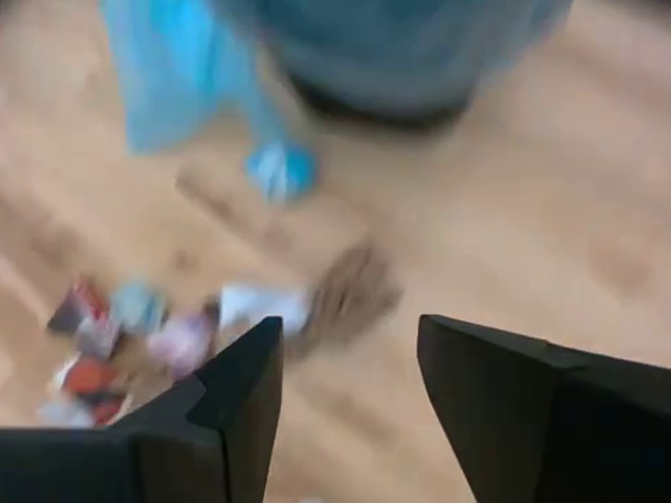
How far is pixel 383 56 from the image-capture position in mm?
252

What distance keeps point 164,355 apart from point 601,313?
344 millimetres

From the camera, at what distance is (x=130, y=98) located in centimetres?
40.6

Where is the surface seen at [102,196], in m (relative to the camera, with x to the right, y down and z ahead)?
(-0.229, -0.054, 0.429)

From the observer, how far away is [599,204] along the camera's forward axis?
14.51 inches

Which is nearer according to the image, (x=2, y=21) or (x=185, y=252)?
(x=185, y=252)

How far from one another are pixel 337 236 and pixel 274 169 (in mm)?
78

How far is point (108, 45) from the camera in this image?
1.523 ft

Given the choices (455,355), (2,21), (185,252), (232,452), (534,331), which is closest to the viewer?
(232,452)

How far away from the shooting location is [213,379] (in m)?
0.072

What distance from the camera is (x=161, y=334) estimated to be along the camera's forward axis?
366 millimetres

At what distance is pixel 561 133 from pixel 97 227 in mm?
425

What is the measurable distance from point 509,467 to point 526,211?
1.092 ft

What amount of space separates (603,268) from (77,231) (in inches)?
18.26

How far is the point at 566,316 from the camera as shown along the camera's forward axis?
355 mm

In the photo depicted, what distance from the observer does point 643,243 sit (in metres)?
0.359

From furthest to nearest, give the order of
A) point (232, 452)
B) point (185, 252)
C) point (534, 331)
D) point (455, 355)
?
point (185, 252)
point (534, 331)
point (455, 355)
point (232, 452)

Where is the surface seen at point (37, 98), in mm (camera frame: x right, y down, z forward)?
(-320, -164, 464)

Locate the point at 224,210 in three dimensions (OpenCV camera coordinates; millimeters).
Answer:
(-102, -38, 409)

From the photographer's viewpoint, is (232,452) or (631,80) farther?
(631,80)

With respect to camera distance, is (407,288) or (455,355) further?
(407,288)

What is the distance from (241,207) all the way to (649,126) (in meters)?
0.344

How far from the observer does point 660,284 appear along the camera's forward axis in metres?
0.352
